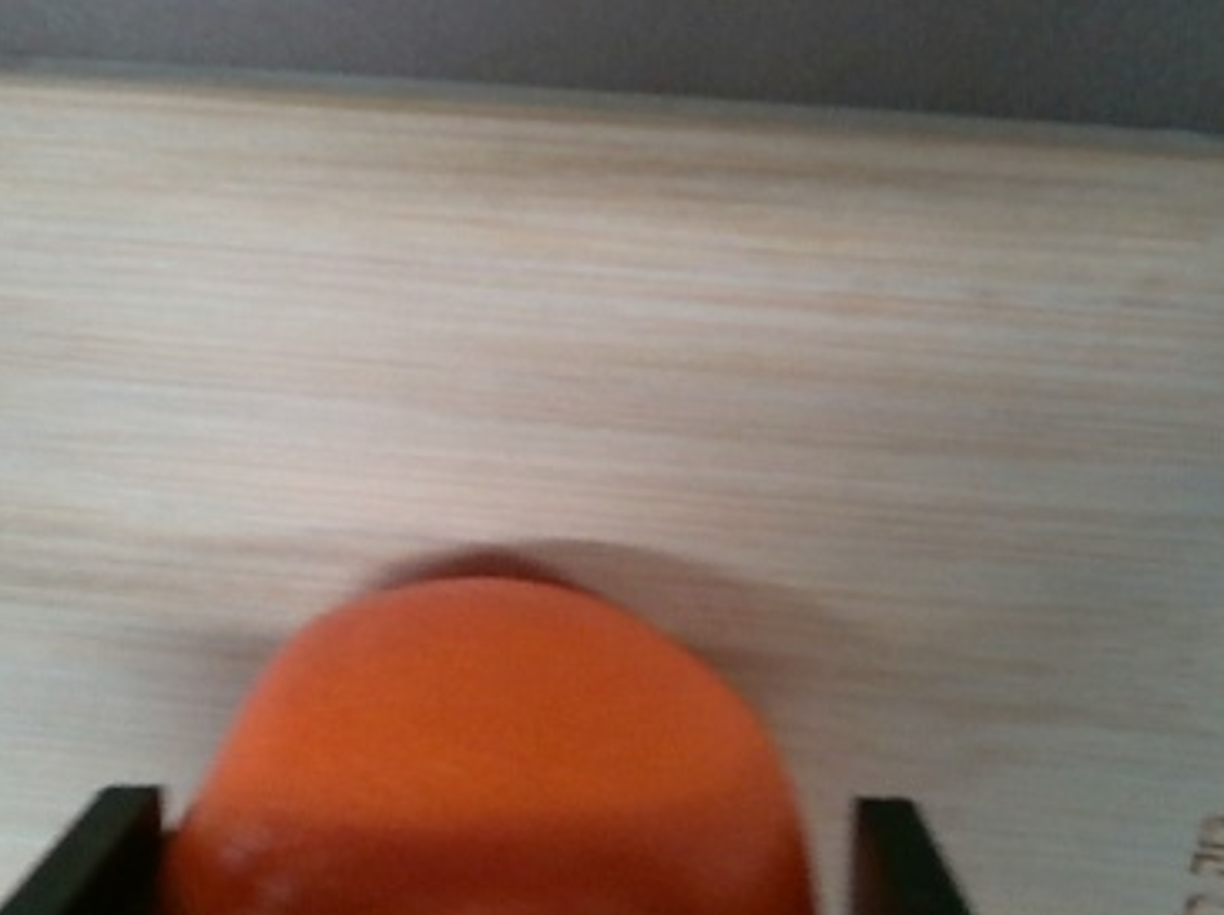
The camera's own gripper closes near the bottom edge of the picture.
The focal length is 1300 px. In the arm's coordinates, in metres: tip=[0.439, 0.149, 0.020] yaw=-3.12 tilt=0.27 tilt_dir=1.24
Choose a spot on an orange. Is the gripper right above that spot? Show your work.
Orange: pixel (491, 879)
Going straight down, the gripper lands at: (524, 810)
Error right in the image ≈ 0.005 m (measured in the arm's xy plane; from this camera angle, the point appears left of the landing spot)
Error up in the image ≈ 0.028 m (measured in the arm's xy plane; from this camera angle, the point appears below the landing spot)
Image right, in the arm's axes = (cos(yaw), sin(yaw)) = (cos(-3.12), sin(-3.12)) = (-1.000, -0.022)
Image up, in the arm's axes = (-sin(yaw), cos(yaw)) = (0.022, -1.000)
Move = error right × image right + error up × image up = 0.005 × (-1.000, -0.022) + 0.028 × (0.022, -1.000) = (-0.004, -0.028) m
New position = tip + move = (0.439, 0.149) + (-0.004, -0.028) = (0.435, 0.121) m
Length of the move = √((-0.004)² + (-0.028)²) = 0.028 m
Lined up (within 0.02 m)? 0.028 ≥ 0.02, so no
